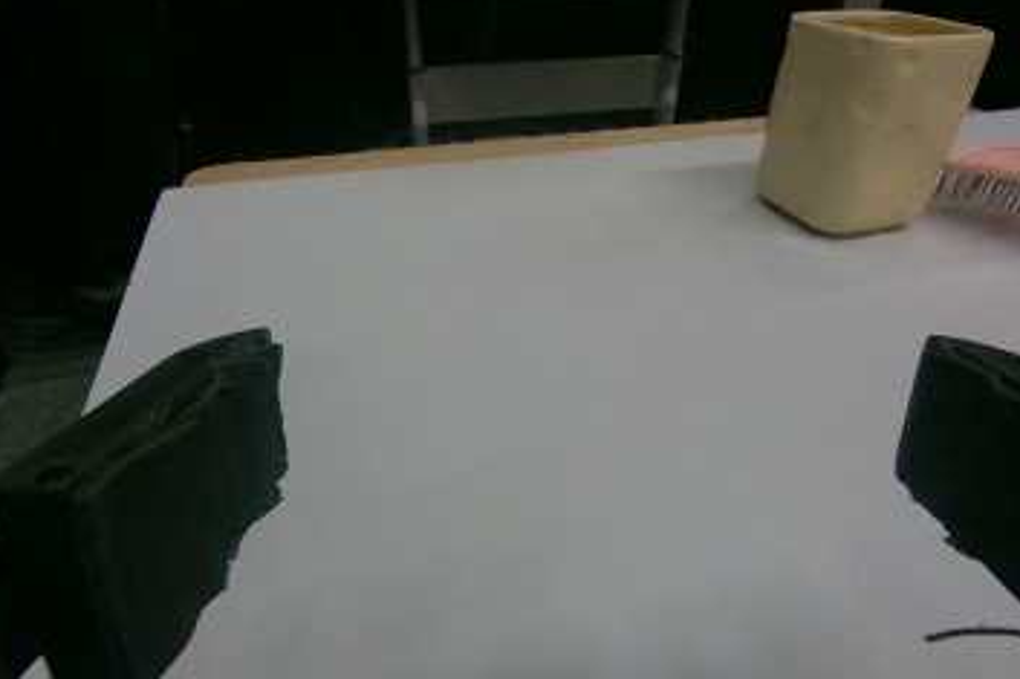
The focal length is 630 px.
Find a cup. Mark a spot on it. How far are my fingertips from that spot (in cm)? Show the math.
Where the fingertips would meet: pixel (589, 369), depth ≈ 11.2 cm
Cup: pixel (876, 67), depth ≈ 31.2 cm
Forward = object depth − fingertip depth = 31.2 − 11.2 = 20.0 cm
Right of the fingertips ≈ 16.4 cm
Down from the fingertips ≈ -14.0 cm
Total distance = √(forward² + right² + down²) = √(20.0² + 16.4² + (-14.0)²) = 29.4 cm
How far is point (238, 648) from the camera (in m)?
0.163
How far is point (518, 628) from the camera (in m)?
0.170
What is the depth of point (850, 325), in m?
0.295
